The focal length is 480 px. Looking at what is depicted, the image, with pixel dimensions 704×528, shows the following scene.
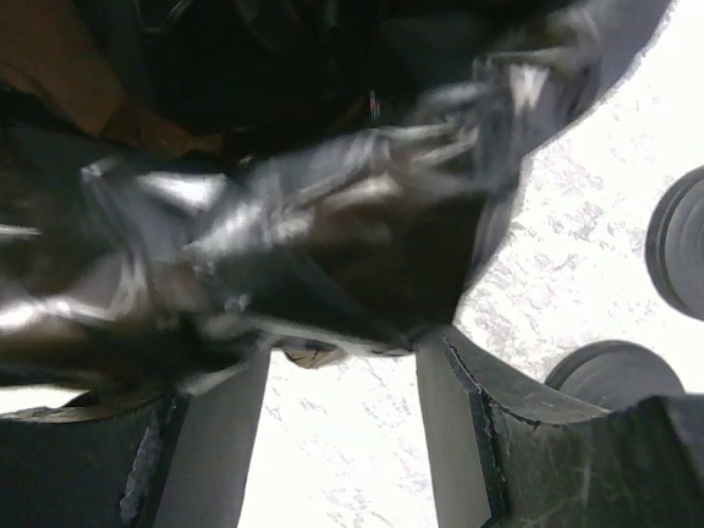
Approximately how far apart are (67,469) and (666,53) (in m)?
0.396

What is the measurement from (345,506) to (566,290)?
0.221 metres

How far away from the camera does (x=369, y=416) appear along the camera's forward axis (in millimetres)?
339

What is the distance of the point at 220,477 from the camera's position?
0.099 m

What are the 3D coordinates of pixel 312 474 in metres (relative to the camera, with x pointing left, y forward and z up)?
(0.028, 0.342, -0.149)

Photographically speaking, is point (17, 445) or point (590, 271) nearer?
point (17, 445)

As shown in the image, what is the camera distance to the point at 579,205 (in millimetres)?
328

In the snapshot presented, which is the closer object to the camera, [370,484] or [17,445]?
[17,445]

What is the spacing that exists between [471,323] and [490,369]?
0.249 metres

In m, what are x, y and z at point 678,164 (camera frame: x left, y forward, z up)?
(-0.229, 0.329, 0.070)

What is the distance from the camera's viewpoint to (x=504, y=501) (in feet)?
0.205

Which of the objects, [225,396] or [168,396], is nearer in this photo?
[168,396]

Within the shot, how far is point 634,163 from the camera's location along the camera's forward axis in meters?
0.327

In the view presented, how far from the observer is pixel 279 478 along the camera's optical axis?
13.42 inches

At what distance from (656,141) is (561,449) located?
35.4 cm

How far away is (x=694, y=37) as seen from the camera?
1.040ft

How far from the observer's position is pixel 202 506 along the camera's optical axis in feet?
0.289

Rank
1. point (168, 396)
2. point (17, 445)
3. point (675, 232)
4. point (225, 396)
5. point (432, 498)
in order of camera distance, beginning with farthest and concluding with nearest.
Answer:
point (432, 498) → point (675, 232) → point (225, 396) → point (168, 396) → point (17, 445)

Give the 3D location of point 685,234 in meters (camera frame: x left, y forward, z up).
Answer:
(-0.227, 0.321, 0.020)

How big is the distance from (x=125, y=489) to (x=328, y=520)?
326 millimetres

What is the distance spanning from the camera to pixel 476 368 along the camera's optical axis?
0.092 meters

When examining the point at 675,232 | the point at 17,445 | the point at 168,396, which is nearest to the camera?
the point at 17,445
